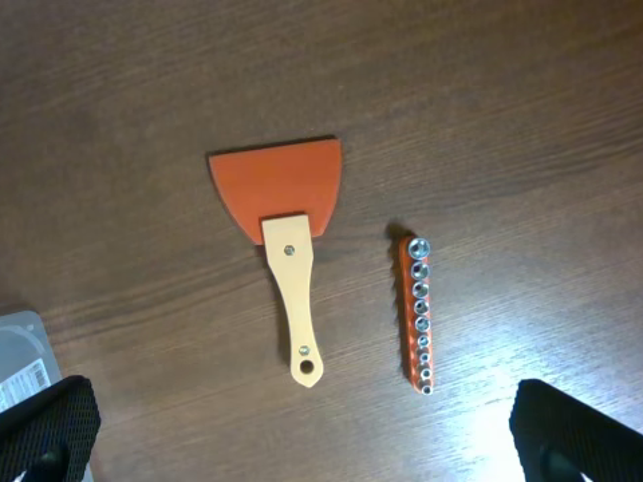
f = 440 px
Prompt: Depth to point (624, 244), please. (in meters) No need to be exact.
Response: approx. 0.35 m

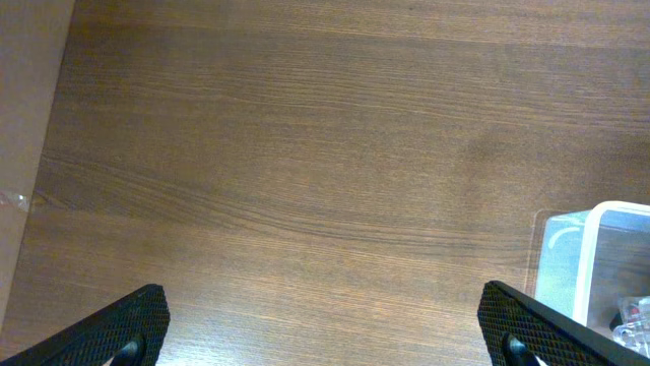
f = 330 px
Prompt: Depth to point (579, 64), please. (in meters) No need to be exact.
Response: approx. 0.40 m

